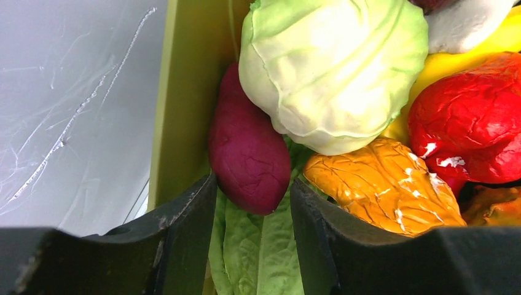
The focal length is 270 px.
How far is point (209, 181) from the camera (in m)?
0.134
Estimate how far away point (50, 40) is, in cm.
13.8
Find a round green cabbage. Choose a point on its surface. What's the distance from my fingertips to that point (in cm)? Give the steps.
Where the fingertips would meet: pixel (252, 183), depth ≈ 14.9 cm
Round green cabbage: pixel (333, 52), depth ≈ 11.4 cm
Forward = object depth - fingertip depth = 11.4 - 14.9 = -3.5 cm
Right of the fingertips ≈ 3.6 cm
Down from the fingertips ≈ -6.1 cm
Total distance = sqrt(forward^2 + right^2 + down^2) = sqrt((-3.5)^2 + 3.6^2 + (-6.1)^2) = 7.9 cm
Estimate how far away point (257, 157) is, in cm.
13.5
